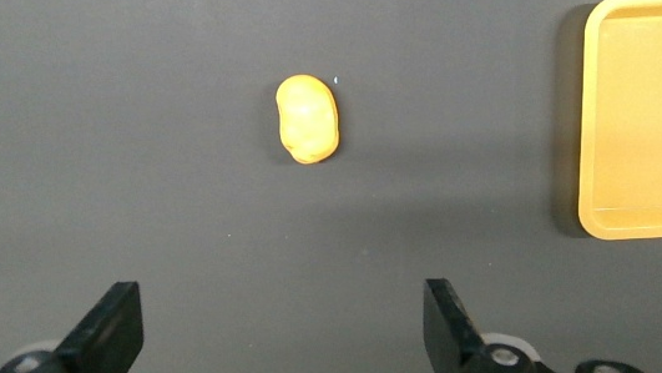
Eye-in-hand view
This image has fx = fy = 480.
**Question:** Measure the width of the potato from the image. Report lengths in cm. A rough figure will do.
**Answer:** 6 cm.

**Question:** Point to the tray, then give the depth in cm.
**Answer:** (647, 112), 53 cm

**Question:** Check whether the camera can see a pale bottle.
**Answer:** No.

